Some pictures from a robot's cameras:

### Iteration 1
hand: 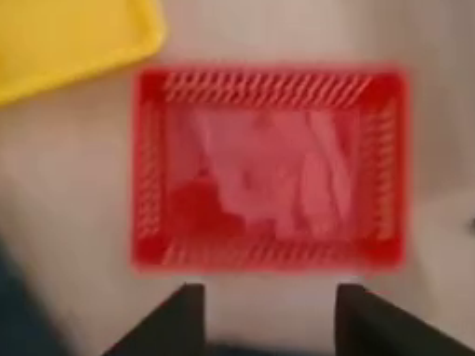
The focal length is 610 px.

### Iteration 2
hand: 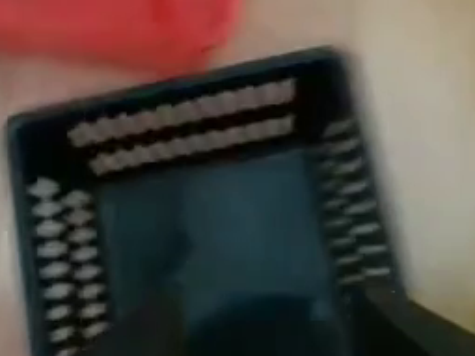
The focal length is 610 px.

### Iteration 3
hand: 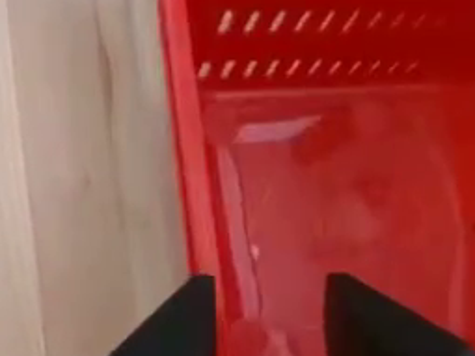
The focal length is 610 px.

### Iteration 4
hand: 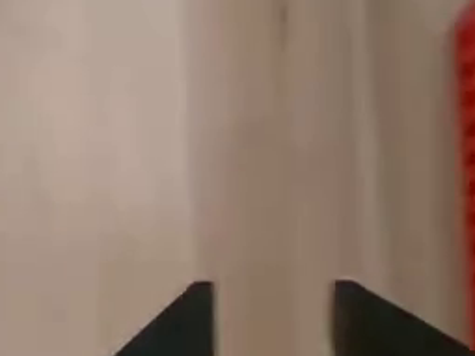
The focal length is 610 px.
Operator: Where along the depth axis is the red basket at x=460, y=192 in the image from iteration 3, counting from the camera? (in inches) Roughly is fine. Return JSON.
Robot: {"answer_in": 10}
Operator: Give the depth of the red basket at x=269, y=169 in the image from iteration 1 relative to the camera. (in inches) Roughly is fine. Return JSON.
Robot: {"answer_in": 15}
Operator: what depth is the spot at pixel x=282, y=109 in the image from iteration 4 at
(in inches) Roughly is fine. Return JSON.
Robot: {"answer_in": 12}
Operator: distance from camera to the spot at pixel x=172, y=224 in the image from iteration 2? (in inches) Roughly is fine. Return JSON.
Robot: {"answer_in": 9}
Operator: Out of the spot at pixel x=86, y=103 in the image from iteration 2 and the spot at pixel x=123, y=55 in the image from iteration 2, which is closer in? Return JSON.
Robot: {"answer": "spot at pixel x=86, y=103 in the image from iteration 2"}
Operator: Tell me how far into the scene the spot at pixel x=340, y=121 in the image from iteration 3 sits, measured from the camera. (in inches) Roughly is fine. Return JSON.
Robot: {"answer_in": 10}
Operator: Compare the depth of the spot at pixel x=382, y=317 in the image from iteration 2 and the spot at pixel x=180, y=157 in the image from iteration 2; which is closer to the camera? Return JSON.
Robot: {"answer": "spot at pixel x=382, y=317 in the image from iteration 2"}
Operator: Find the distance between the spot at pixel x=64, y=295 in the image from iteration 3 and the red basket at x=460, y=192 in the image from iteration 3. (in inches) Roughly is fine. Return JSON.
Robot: {"answer_in": 8}
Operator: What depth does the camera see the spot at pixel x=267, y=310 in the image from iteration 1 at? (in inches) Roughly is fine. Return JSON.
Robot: {"answer_in": 15}
